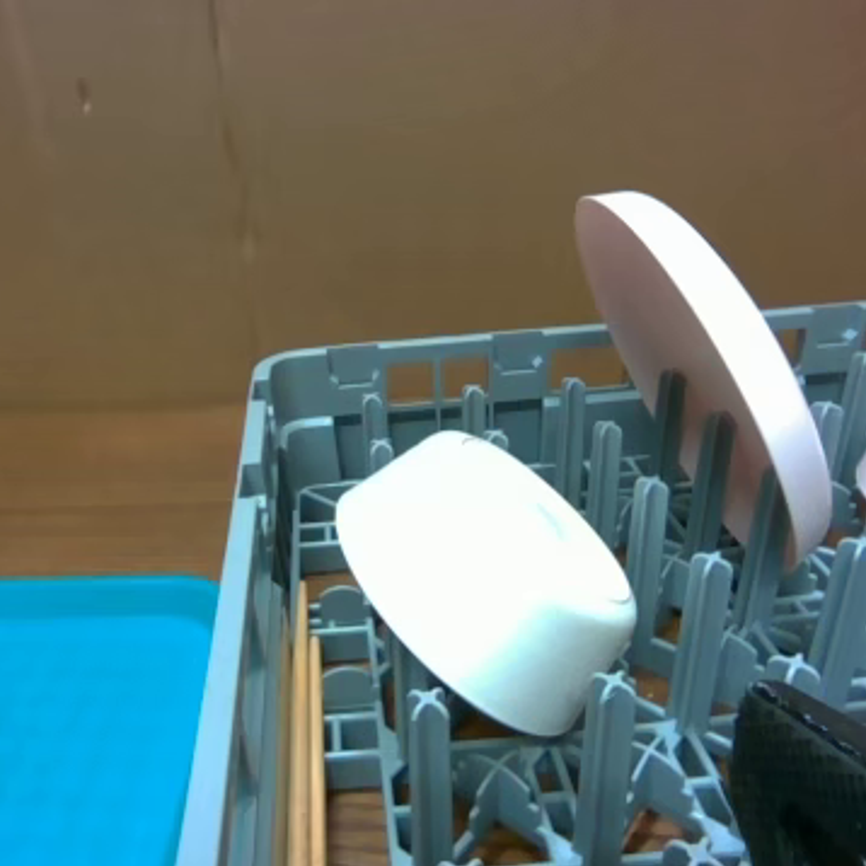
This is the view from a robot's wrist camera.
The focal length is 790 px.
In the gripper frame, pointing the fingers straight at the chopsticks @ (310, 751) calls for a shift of 0.7 in to the left and 6.0 in down.
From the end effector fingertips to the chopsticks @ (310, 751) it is 8.2 in.
